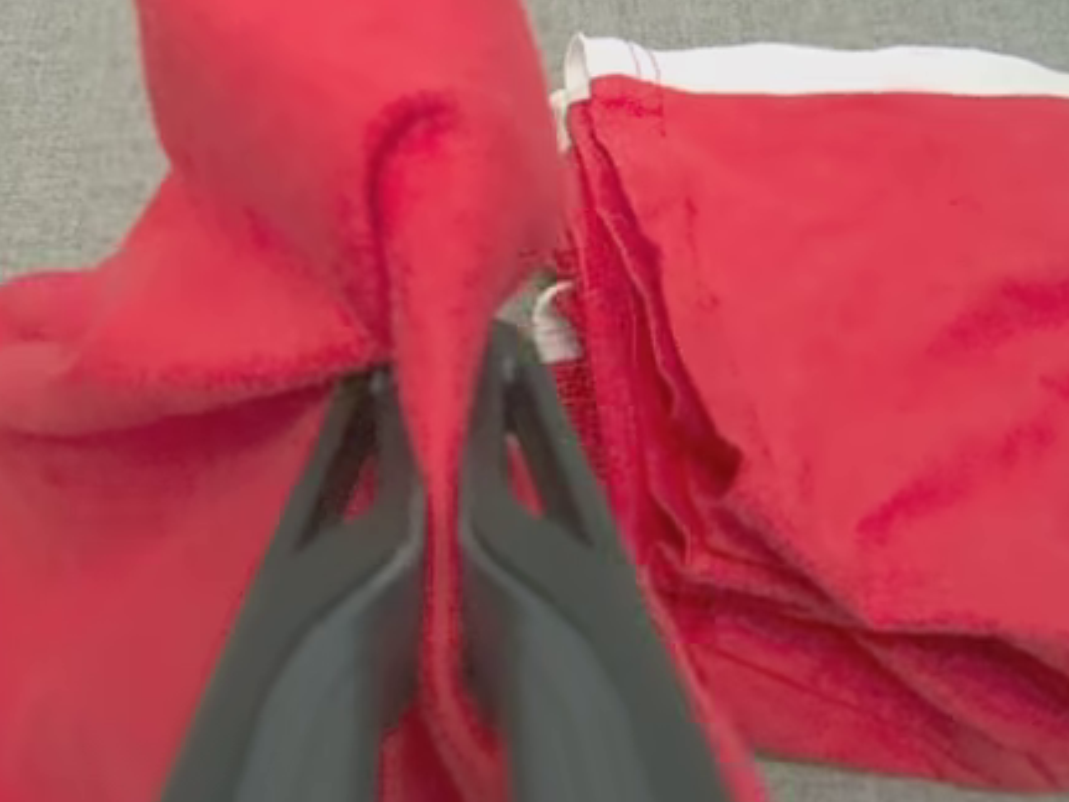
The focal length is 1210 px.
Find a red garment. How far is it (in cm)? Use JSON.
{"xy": [963, 449], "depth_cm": 22.6}
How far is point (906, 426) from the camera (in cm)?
22.6
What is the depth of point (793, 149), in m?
0.272
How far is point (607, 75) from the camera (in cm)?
28.4
